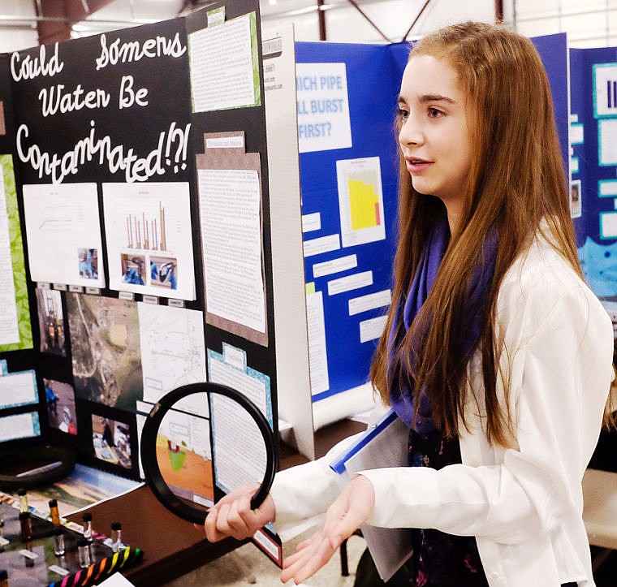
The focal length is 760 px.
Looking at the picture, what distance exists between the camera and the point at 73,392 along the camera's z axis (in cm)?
232

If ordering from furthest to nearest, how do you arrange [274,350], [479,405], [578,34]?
1. [578,34]
2. [274,350]
3. [479,405]

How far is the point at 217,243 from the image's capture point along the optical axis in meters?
1.74

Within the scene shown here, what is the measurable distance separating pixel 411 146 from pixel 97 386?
1431 mm

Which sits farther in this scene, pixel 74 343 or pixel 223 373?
pixel 74 343

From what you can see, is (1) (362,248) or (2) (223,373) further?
(1) (362,248)

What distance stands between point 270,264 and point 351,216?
0.80 m

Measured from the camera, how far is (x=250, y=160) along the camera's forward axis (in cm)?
154

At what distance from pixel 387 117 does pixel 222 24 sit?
3.13ft

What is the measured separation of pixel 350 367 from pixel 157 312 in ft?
2.18

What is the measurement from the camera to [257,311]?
159cm

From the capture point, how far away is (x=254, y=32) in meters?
1.46

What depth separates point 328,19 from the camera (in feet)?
27.6

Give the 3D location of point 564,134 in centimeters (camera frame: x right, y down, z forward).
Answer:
(77, -48, 229)

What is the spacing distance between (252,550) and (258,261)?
1.47 m

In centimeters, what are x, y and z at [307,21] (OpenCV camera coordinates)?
(-1, -314, 876)

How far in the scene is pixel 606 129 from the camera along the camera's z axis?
3631mm

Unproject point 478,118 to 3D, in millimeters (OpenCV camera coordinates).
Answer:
(245, -253, 1094)

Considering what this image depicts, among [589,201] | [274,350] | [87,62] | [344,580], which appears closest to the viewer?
[274,350]

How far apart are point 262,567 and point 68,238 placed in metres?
1.26

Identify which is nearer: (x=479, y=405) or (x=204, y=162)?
(x=479, y=405)

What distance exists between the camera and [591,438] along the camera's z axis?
1106 millimetres

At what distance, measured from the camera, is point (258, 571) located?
8.29ft
